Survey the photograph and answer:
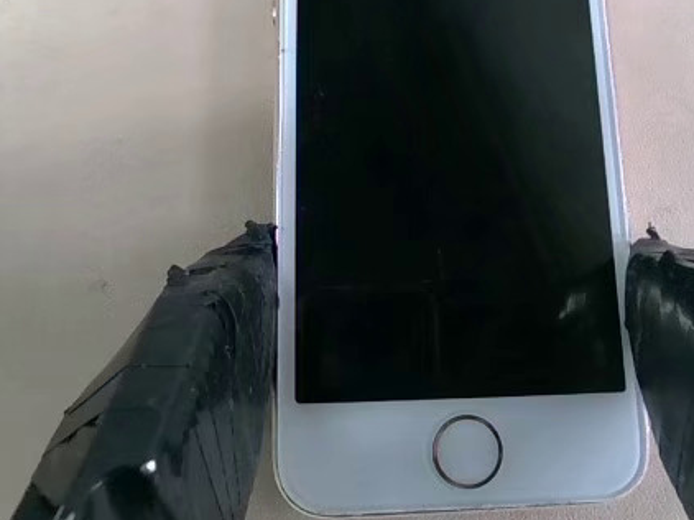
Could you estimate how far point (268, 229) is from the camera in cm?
10.1

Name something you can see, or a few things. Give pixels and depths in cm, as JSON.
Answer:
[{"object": "phone", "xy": [446, 165], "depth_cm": 9.9}]

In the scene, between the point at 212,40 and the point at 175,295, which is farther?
the point at 212,40

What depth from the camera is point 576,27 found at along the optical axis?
0.334ft

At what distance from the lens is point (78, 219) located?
112mm

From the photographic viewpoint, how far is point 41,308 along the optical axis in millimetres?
109

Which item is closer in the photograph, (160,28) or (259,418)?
(259,418)

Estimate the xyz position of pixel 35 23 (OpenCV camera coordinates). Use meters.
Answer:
(-0.056, -0.043, 0.117)

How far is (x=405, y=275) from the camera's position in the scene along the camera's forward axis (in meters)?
0.097

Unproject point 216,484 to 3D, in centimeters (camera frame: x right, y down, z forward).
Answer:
(-1.4, 2.4, 7.1)

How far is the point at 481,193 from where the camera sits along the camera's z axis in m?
0.099

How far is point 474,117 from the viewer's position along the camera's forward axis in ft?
0.329

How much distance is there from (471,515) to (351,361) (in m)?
0.032

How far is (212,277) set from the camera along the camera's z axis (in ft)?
0.279

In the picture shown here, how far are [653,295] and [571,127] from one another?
0.030 m

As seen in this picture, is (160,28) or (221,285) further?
(160,28)

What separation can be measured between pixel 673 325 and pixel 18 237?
4.01 inches

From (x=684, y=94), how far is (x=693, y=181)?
0.054 feet
